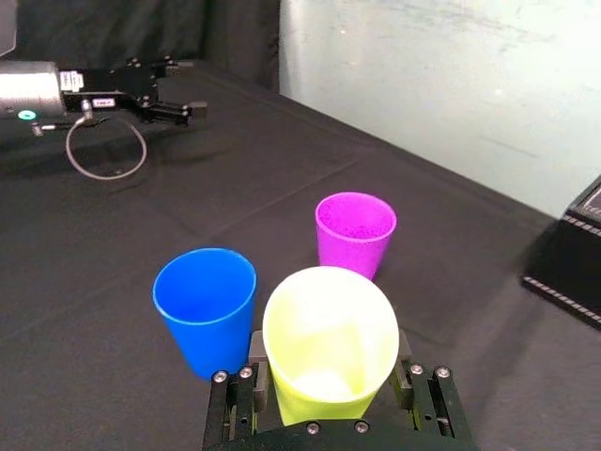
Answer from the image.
i need the depth for the lime cup near (329, 339)
Use inches. Format: JSON -> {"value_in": 7.4}
What distance separates the surface at (264, 83) from the camera (inches)? Format: JSON -> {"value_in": 39.7}
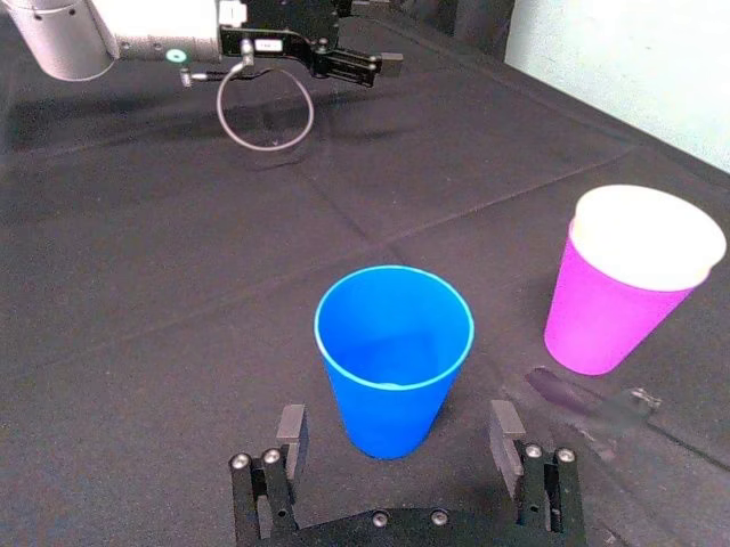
i need the depth for the purple cup near (605, 310)
Use inches. Format: JSON -> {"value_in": 8.5}
What distance separates the blue cup near (392, 359) from the camera (inches)? Format: JSON -> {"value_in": 9.5}
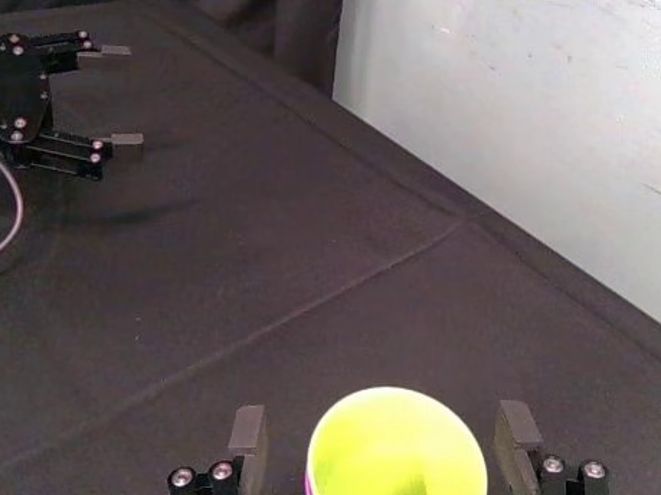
i need the depth for the surface at (114, 439)
Use inches. Format: JSON -> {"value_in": 11.7}
What distance separates the surface at (238, 88) from the camera (inches)? Format: JSON -> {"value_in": 24.2}
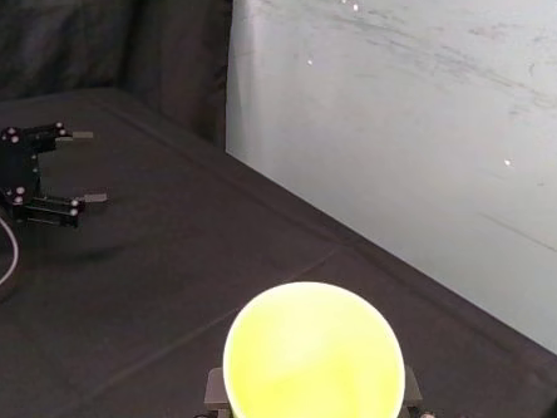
i need the depth for the lime cup near (311, 383)
Use inches. Format: JSON -> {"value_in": 7.3}
What distance separates the surface at (522, 181) from the camera (inches)? Format: JSON -> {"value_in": 27.0}
